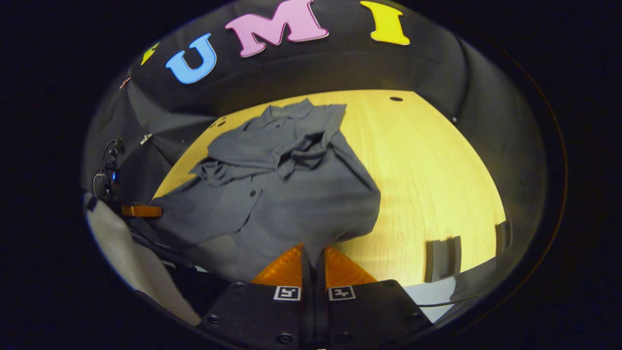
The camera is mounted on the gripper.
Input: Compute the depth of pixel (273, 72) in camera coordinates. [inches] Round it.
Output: It's roughly 19in from the lens.
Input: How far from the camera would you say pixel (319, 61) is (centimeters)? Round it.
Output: Pixel (319, 61) sits about 45cm away.
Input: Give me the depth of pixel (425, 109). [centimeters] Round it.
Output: Somewhere near 39cm.
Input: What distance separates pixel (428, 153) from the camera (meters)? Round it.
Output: I'd estimate 0.27m.
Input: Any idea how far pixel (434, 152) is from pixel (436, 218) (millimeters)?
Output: Somewhere around 180mm.
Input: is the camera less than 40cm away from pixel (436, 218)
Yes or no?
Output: yes
